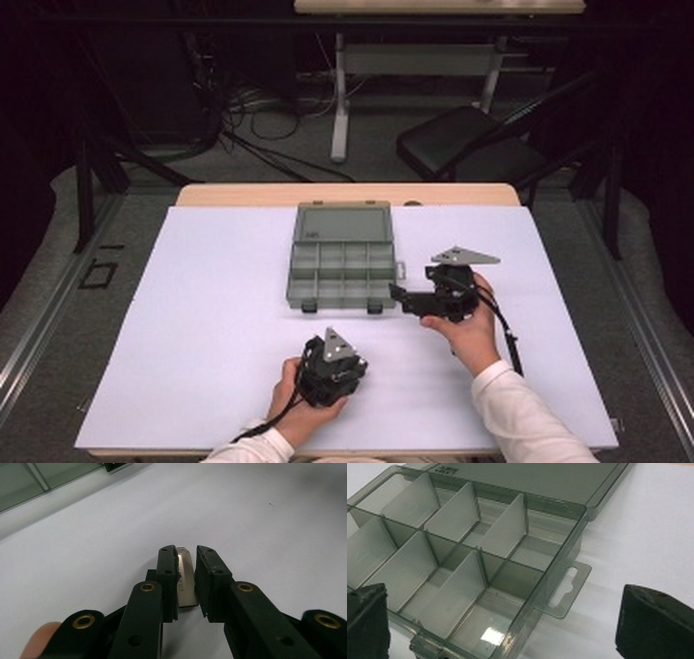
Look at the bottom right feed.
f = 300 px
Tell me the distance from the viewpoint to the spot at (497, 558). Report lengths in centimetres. It's roughly 18.9 centimetres from the lens.
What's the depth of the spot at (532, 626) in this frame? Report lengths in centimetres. Close to 18.7 centimetres.
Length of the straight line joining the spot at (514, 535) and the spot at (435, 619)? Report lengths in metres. 0.096 metres
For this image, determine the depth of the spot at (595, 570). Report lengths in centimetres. The camera is 22.9 centimetres from the spot at (595, 570).
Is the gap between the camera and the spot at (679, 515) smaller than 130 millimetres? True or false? false
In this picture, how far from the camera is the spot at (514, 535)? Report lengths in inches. 9.5 inches.
